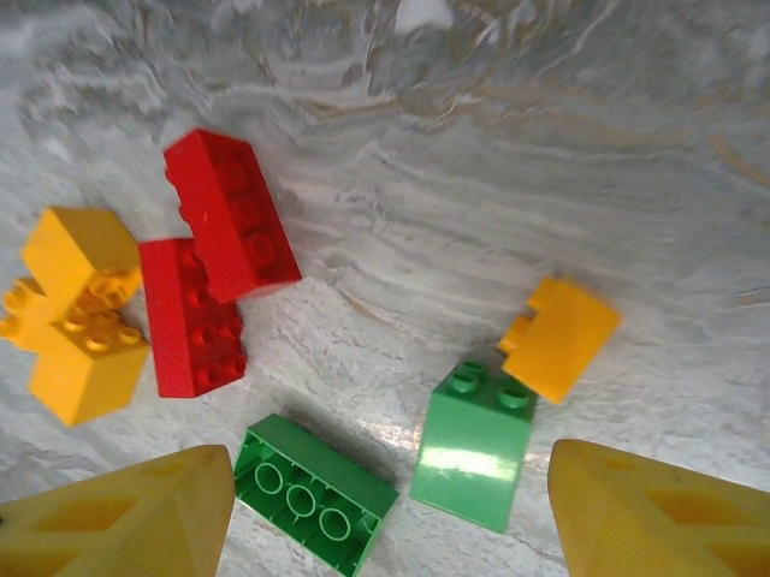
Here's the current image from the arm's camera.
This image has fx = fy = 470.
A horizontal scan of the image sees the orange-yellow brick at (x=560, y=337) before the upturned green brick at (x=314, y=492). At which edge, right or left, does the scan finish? Left
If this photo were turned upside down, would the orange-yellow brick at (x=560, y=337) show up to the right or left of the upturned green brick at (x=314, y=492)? Left
